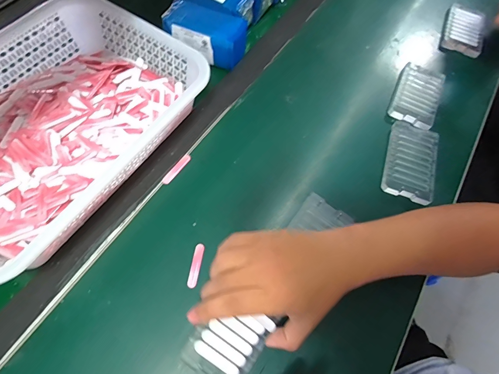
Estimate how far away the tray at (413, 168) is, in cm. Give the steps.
Edge pixels: (423, 129), (410, 200)
Real size ≈ 10.6 cm
Apparent size = √((423 − 410)² + (200 − 129)²) = 72 px
Focal length ≈ 310 px
Depth = focal length × real size / apparent size = 310 × 10.6 / 72 = 45.6 cm
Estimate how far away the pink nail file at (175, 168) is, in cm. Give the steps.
Edge pixels: (189, 155), (163, 184)
Real size ≈ 5.4 cm
Apparent size = √((189 − 163)² + (184 − 155)²) = 39 px
Depth = focal length × real size / apparent size = 310 × 5.4 / 39 = 42.9 cm
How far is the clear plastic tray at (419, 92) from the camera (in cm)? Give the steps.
Edge pixels: (430, 70), (410, 124)
Real size ≈ 9.6 cm
Apparent size = √((430 − 410)² + (124 − 70)²) = 58 px
Depth = focal length × real size / apparent size = 310 × 9.6 / 58 = 51.3 cm
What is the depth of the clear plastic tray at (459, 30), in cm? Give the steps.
Edge pixels: (469, 8), (458, 52)
Real size ≈ 8.8 cm
Apparent size = √((469 − 458)² + (52 − 8)²) = 45 px
Depth = focal length × real size / apparent size = 310 × 8.8 / 45 = 60.6 cm
